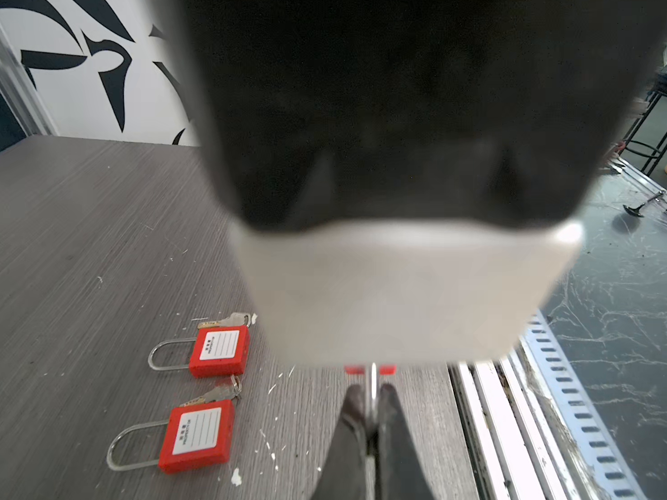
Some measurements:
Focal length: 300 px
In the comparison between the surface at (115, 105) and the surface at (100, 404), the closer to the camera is the surface at (100, 404).
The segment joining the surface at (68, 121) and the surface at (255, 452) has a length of 75.4 centimetres.
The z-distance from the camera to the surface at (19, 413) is 29.2 centimetres.
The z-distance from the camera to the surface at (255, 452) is 26.7 centimetres.
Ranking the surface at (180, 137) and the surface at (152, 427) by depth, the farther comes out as the surface at (180, 137).
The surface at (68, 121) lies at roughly 68.4 centimetres from the camera.
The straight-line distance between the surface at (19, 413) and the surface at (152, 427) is 10.9 centimetres.
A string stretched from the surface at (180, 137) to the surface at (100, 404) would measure 54.9 centimetres.
